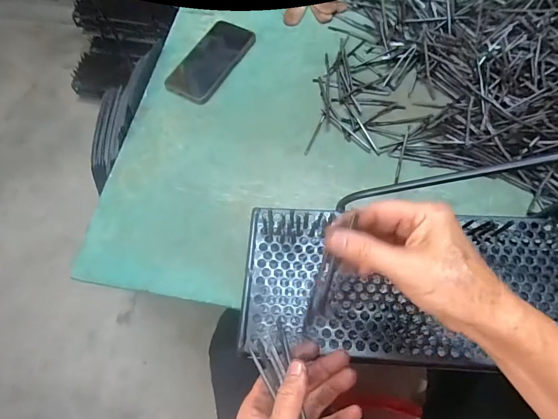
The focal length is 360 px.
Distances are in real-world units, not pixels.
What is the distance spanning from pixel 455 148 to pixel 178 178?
0.383m

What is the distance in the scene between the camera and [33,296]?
3.298ft

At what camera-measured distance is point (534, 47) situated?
53.2 cm

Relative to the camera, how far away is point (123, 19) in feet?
4.172

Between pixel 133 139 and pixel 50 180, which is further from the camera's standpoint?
pixel 50 180

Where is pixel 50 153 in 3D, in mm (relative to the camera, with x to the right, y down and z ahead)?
(-822, -200, 1304)

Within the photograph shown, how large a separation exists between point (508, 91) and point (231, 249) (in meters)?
0.443

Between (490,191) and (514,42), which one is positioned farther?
(514,42)

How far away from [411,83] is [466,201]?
0.206m

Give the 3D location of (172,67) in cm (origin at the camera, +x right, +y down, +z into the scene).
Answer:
(-17.0, -22.7, 57.9)

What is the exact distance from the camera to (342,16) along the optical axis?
0.627 meters

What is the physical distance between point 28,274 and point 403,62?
1078mm

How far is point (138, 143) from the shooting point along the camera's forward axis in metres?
0.527

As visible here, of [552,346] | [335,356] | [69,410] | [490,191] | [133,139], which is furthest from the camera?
[69,410]

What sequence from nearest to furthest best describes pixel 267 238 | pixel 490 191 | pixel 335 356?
1. pixel 335 356
2. pixel 267 238
3. pixel 490 191

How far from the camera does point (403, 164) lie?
1.631 ft

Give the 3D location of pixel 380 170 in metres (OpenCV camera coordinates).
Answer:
(0.138, -0.053, 0.492)

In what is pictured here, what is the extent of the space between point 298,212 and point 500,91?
37.2 cm

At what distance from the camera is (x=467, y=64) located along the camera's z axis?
533 mm

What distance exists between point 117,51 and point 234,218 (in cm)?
122.2

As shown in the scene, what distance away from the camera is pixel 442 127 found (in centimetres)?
51.1

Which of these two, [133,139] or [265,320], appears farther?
[133,139]

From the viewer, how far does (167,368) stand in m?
0.965
